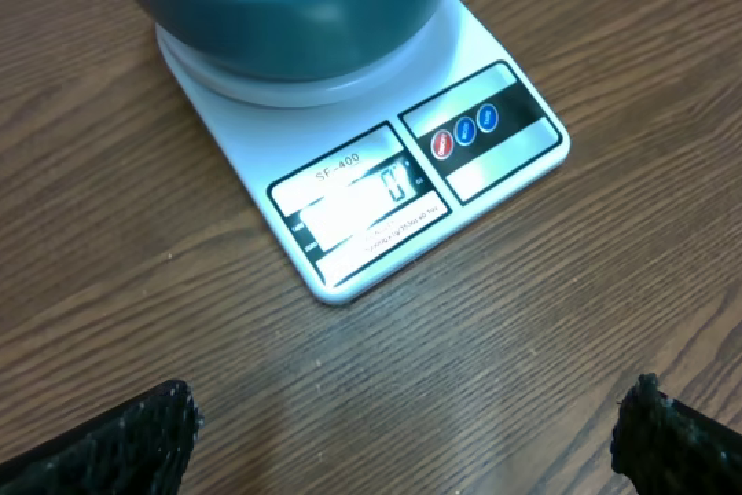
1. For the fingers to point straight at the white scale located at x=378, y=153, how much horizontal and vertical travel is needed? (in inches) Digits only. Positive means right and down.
(-0.7, -0.8)
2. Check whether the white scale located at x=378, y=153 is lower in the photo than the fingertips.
no
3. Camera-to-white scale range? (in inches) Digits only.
8.3
